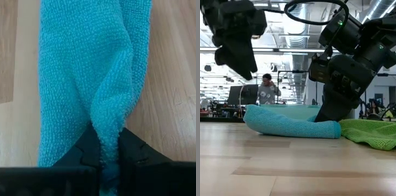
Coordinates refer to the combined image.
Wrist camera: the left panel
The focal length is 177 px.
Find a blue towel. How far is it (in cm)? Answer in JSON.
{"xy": [86, 71], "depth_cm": 10.5}
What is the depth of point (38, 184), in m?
0.04
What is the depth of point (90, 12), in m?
0.11
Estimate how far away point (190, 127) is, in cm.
11.3
